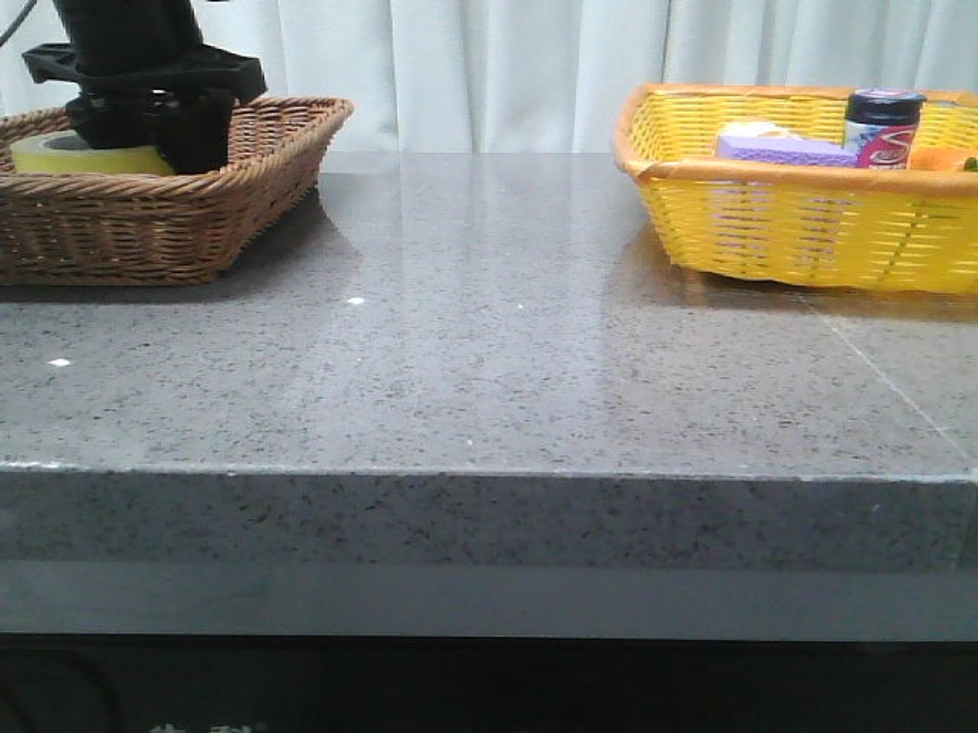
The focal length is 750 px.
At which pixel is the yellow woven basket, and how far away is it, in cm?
(784, 223), 35.9 cm
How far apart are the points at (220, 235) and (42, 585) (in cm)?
18.9
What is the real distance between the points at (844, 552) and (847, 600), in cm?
4.8
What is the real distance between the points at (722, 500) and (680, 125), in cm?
51.5
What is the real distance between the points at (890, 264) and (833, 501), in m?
0.164
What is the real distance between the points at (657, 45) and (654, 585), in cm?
65.7
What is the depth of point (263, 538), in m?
0.262
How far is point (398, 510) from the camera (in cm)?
25.6
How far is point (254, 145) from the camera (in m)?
0.666
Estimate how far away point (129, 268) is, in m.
0.401
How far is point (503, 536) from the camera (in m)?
0.259
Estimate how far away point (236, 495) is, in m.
0.255
